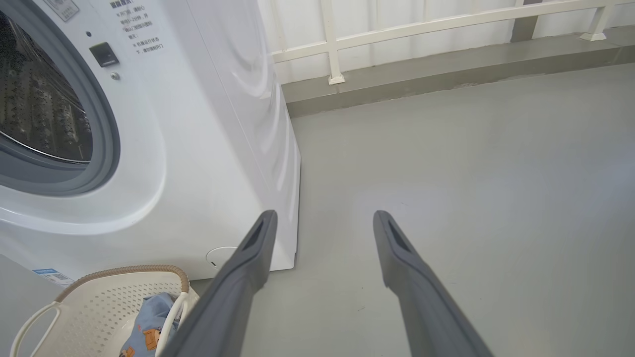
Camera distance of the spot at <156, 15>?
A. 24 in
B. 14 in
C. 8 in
C

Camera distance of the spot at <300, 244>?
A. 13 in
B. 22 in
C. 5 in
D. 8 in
B

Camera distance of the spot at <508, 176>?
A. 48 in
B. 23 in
B

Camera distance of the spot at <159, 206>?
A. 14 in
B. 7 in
A

